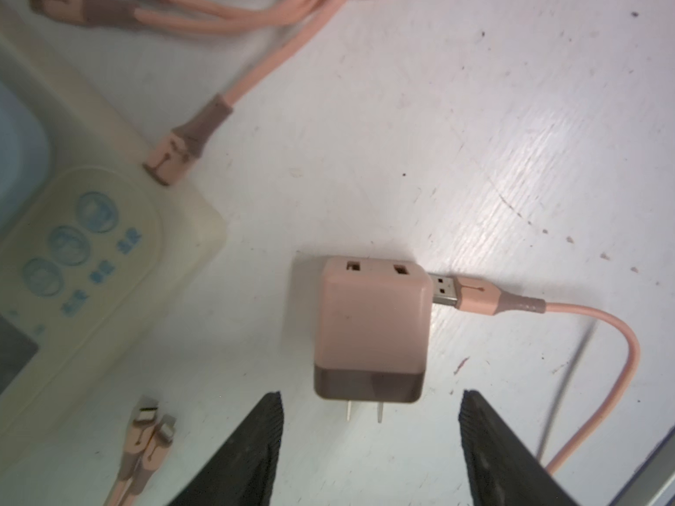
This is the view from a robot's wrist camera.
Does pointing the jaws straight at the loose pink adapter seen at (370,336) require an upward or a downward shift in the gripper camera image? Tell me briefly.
Up, in the image.
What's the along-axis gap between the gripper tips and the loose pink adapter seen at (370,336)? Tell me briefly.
About 1.4 cm.
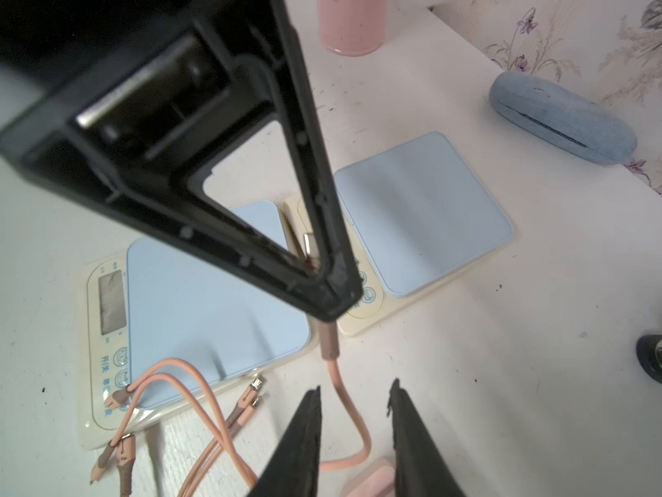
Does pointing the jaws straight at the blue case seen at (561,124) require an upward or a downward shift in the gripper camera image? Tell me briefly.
Up, in the image.
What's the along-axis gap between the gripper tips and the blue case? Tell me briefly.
About 25.8 cm.
